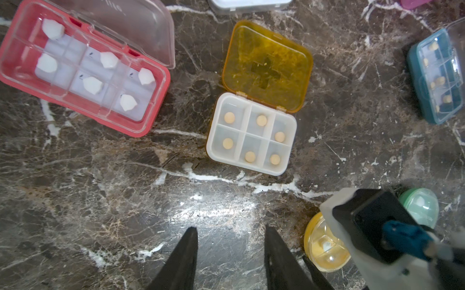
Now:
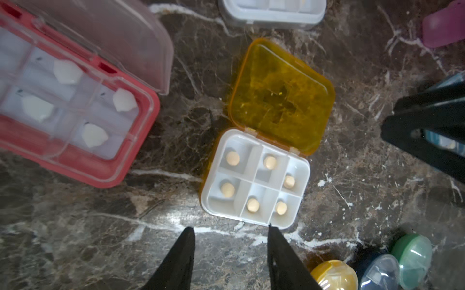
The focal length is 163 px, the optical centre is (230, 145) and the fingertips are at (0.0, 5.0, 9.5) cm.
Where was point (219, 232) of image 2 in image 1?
[224, 180]
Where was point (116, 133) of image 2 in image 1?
[142, 101]
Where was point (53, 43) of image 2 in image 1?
[100, 40]
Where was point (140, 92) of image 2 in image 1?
[156, 67]
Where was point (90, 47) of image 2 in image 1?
[122, 40]
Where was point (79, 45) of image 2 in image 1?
[115, 40]
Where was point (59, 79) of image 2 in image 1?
[104, 65]
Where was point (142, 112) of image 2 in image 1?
[158, 84]
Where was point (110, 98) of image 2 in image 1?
[136, 76]
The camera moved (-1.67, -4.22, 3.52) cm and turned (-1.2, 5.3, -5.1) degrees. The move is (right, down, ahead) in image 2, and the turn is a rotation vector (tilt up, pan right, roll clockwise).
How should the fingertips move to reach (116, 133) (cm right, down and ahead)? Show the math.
In image 1: (142, 101)
Lens distortion: small, but non-square pixels can throw off triangulation
Estimated depth ≈ 10.9 cm
Right of the camera = (x - centre x) × depth / focal length = (116 - 230) × 10.9 / 163 = -7.6 cm
Down from the camera = (y - centre y) × depth / focal length = (133 - 145) × 10.9 / 163 = -0.8 cm
From the fingertips = (right, down, depth) - fingertips = (-7.6, -0.8, 10.9) - (0.0, 5.0, 9.5) = (-7.6, -5.8, 1.4) cm
Between the fingers? no
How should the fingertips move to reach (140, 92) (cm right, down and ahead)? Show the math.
In image 1: (156, 67)
Lens distortion: small, but non-square pixels can throw off triangulation
Estimated depth ≈ 10.1 cm
Right of the camera ≈ -5.5 cm
Down from the camera ≈ -3.1 cm
From the fingertips = (right, down, depth) - fingertips = (-5.5, -3.1, 10.1) - (0.0, 5.0, 9.5) = (-5.5, -8.1, 0.6) cm
Between the fingers? no
